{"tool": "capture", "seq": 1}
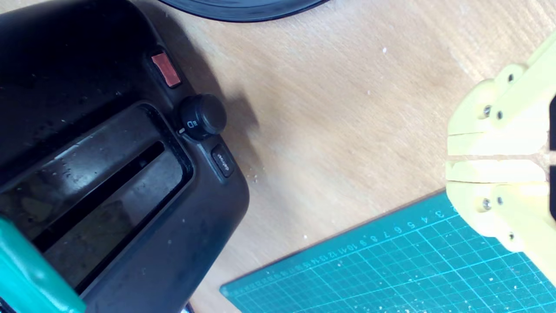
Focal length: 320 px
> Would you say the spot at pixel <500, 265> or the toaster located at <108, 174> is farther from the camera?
The spot at pixel <500, 265>.
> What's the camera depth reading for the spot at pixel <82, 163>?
About 19.0 cm.
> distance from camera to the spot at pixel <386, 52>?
About 23.7 cm.
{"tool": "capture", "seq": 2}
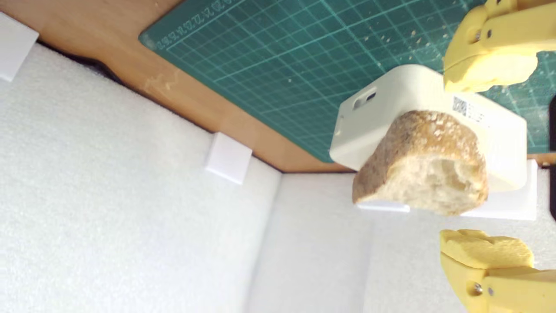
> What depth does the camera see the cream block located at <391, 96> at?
About 26.0 cm.
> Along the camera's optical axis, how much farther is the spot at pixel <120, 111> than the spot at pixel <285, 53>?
About 14.6 cm.
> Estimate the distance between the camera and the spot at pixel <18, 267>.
About 35.1 cm.
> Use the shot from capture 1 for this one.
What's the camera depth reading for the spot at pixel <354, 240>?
About 35.4 cm.
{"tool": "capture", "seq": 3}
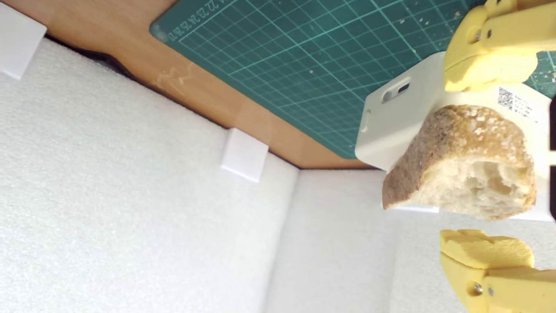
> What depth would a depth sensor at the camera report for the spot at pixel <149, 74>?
About 41.5 cm.
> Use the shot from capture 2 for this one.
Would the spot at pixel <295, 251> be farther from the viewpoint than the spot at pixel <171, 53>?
Yes.
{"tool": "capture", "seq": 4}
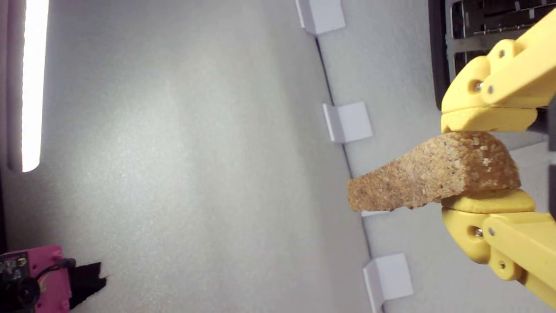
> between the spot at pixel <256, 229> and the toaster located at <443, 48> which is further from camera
The toaster located at <443, 48>.
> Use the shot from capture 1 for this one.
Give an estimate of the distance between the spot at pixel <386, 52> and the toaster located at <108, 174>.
About 20.9 cm.
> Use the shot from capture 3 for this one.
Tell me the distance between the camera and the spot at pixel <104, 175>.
About 39.4 cm.
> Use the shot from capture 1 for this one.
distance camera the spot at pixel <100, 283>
About 18.2 cm.
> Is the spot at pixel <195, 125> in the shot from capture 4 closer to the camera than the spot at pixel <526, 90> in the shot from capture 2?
No.
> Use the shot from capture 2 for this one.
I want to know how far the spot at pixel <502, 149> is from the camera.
About 26.5 cm.
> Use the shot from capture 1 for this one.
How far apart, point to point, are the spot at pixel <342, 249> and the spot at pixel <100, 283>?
About 26.0 cm.
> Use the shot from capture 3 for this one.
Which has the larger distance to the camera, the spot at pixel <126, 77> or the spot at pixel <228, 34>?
The spot at pixel <126, 77>.
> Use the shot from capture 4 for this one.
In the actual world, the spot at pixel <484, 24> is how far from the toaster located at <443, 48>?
About 6.6 cm.
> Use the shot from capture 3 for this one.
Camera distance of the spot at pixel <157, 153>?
About 43.4 cm.
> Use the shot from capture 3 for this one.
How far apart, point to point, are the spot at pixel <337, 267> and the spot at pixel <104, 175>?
About 33.7 cm.
